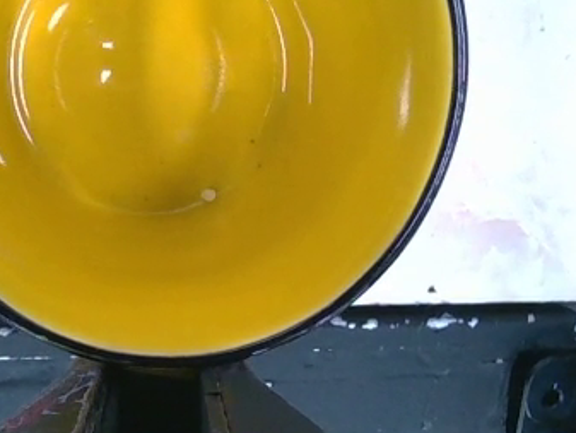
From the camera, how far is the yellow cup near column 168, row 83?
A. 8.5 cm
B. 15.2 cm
B
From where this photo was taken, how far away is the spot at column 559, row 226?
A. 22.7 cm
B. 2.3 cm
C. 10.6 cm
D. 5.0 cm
A
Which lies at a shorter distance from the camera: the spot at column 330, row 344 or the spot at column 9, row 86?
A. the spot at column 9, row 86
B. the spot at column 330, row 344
A
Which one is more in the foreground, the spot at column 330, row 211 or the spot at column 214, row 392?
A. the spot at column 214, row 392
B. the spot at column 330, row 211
A
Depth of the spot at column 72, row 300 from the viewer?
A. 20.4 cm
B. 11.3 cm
B
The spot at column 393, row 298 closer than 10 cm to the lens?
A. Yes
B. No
B
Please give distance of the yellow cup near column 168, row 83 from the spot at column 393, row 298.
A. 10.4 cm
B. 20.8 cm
A
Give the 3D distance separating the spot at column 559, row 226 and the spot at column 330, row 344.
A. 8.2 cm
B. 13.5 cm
A
